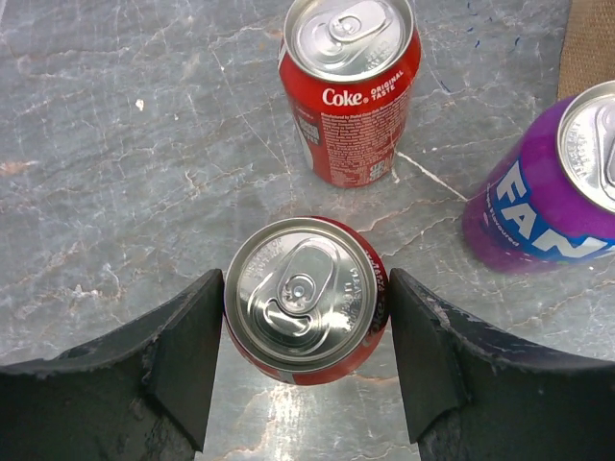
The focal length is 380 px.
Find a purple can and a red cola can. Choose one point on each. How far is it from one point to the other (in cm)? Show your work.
Purple can: pixel (541, 215), depth ≈ 14.7 cm
Red cola can: pixel (306, 314), depth ≈ 12.8 cm
Gap across the image ≈ 9.9 cm
Depth gap = 14.7 - 12.8 = 1.9 cm
Straight-line distance = sqrt(gap across the image^2 + depth gap^2) = sqrt(9.9^2 + 1.9^2) = 10.1 cm
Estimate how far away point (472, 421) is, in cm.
7.2
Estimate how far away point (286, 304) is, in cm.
12.9
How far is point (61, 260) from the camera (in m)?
0.270
